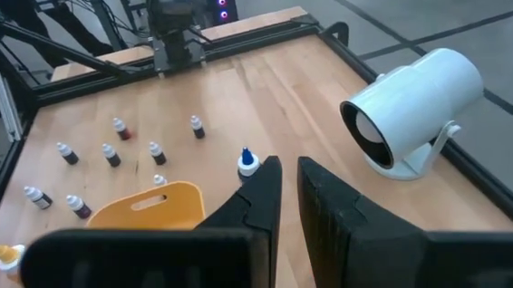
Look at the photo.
**Question:** If things can only be pushed rightward in the camera's view, which of the white cap seen at x=75, y=202 or the big white cylinder seen at x=397, y=112 should be pushed to widen the gap between them?
**Answer:** the big white cylinder

**Question:** In the camera image, which one lacks the other on its right side: the big white cylinder seen at x=397, y=112 or the white cap seen at x=75, y=202?
**Answer:** the big white cylinder

**Question:** If the photo were flipped upside down, which of the yellow-capped bottle seen at x=8, y=254 or the white cap seen at x=75, y=202 would end up nearer the bottom edge?
**Answer:** the white cap

